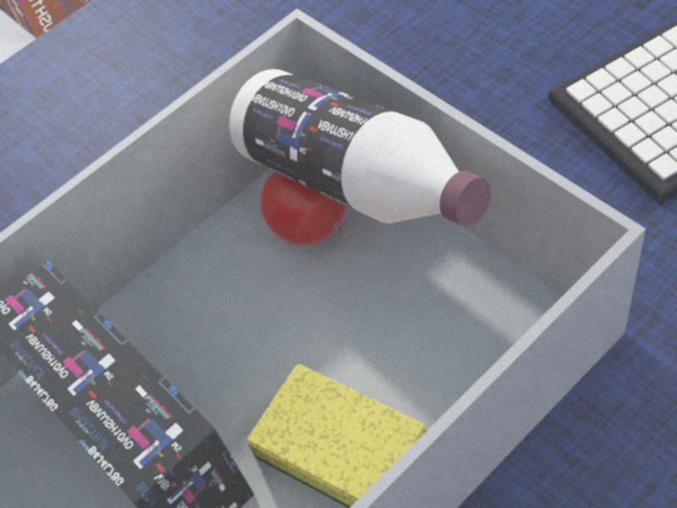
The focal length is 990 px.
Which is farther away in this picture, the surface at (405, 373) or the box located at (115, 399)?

The surface at (405, 373), I'd say.

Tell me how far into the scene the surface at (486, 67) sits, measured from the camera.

It's about 0.817 m away.

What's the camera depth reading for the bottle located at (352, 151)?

0.592 m.

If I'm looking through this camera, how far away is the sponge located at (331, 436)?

About 0.619 m from the camera.

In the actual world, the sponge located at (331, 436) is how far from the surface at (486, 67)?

Straight line: 0.358 m.

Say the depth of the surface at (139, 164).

It's roughly 0.676 m from the lens.

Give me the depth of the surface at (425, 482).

Roughly 0.538 m from the viewpoint.

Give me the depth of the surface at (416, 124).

Somewhere near 0.595 m.

